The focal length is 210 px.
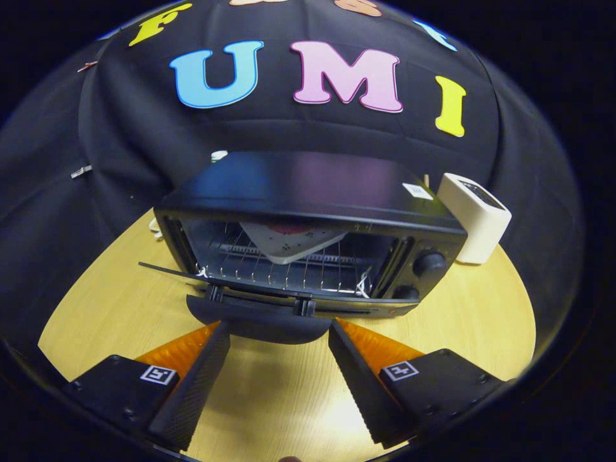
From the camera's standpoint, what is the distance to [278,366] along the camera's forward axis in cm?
20.5

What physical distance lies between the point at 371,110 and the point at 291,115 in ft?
0.91

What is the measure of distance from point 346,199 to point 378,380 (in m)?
0.17

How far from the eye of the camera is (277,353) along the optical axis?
0.721 feet

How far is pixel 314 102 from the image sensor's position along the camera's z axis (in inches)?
22.85

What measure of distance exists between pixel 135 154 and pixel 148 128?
5.72 inches

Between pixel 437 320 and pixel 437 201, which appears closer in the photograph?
pixel 437 201

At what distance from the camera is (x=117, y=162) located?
1.755 feet

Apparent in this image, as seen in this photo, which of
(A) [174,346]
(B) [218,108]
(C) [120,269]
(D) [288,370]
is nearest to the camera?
(A) [174,346]

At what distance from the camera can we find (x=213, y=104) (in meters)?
0.55

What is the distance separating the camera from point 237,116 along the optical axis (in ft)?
1.95

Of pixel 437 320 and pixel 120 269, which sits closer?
pixel 437 320

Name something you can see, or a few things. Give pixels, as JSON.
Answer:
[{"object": "light square plate", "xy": [290, 240]}, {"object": "pale wood worktop", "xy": [274, 398]}, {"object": "wire rack", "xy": [281, 269]}]

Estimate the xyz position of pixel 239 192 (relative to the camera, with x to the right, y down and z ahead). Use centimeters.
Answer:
(-6.8, -4.5, 20.0)

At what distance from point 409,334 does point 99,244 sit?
1.14 metres

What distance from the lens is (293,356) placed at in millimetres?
218

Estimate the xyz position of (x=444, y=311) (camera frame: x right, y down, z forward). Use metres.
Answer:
(0.239, 0.149, 0.276)

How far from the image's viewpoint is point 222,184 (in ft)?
0.71
